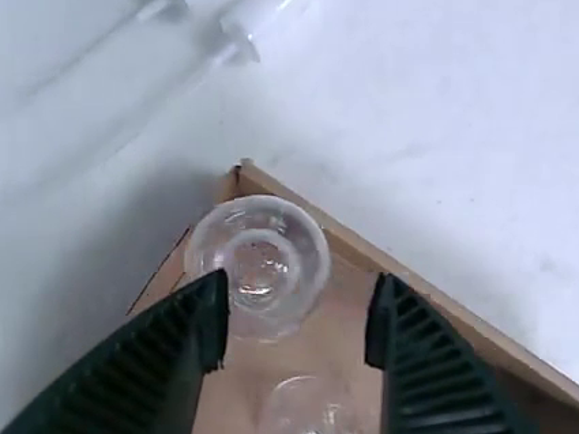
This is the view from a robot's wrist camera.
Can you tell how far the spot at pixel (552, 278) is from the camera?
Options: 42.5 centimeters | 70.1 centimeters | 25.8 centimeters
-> 25.8 centimeters
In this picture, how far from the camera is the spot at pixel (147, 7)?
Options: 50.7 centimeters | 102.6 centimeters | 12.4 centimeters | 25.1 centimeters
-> 25.1 centimeters
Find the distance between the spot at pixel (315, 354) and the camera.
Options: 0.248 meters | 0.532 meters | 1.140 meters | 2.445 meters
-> 0.248 meters
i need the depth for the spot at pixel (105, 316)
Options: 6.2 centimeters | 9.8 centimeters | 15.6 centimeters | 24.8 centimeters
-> 24.8 centimeters
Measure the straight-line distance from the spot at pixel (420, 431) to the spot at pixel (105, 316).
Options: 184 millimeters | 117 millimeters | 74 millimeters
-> 184 millimeters
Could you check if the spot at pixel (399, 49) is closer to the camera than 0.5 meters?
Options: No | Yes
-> Yes
